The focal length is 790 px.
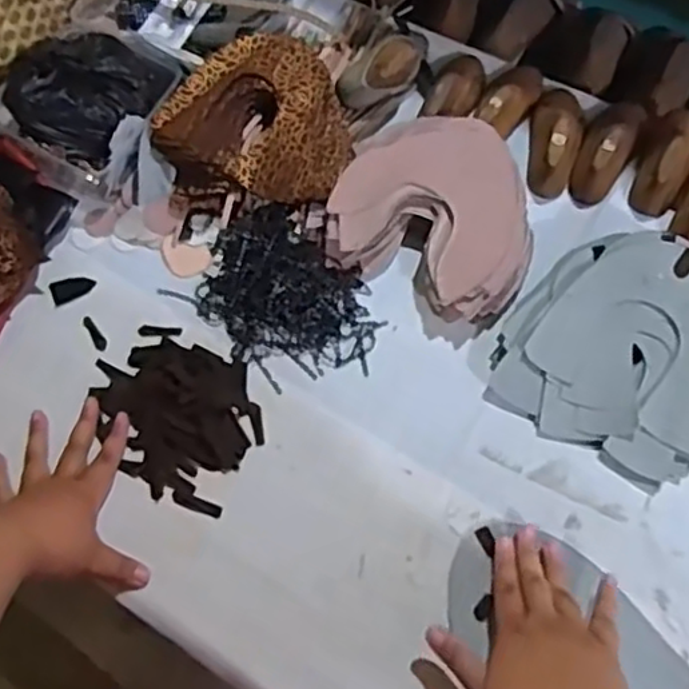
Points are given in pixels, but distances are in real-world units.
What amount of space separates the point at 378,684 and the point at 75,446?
306 mm

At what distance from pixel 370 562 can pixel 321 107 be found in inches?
16.63

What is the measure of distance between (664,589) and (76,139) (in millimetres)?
650

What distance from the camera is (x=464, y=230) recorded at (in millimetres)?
748

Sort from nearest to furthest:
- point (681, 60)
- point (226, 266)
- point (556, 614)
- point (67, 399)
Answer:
point (556, 614) < point (67, 399) < point (226, 266) < point (681, 60)

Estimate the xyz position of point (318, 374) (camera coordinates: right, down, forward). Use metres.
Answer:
(-0.027, 0.024, 0.734)

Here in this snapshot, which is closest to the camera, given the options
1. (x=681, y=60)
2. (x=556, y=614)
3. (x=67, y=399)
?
(x=556, y=614)

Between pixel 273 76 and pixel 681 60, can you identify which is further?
pixel 681 60

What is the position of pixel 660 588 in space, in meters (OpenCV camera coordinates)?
(0.240, 0.184, 0.673)

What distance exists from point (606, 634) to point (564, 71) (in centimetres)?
73.6

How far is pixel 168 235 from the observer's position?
776mm

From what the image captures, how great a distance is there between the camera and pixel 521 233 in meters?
0.75

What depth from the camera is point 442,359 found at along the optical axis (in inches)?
29.49

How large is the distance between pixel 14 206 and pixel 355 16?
457 mm

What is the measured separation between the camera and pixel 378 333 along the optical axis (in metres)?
0.76

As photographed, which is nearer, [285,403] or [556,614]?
[556,614]

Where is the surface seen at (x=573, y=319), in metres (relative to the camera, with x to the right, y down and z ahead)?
(0.199, -0.026, 0.733)

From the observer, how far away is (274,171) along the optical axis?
0.75 meters

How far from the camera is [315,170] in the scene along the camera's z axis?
74.7cm

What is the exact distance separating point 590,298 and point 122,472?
0.44 m

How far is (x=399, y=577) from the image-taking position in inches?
26.06

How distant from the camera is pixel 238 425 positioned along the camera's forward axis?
698 millimetres
